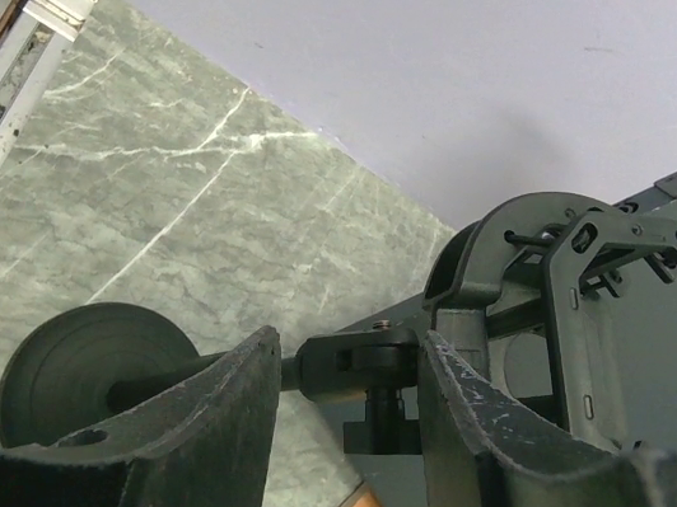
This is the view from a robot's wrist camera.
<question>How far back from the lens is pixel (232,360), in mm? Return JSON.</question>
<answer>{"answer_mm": 116}</answer>
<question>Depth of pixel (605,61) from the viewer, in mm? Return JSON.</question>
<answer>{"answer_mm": 373}</answer>
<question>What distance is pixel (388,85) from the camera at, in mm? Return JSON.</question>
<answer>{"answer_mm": 429}</answer>
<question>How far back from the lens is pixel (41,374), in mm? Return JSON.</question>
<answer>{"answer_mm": 283}</answer>
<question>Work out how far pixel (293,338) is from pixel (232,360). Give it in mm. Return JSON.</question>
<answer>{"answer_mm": 292}</answer>
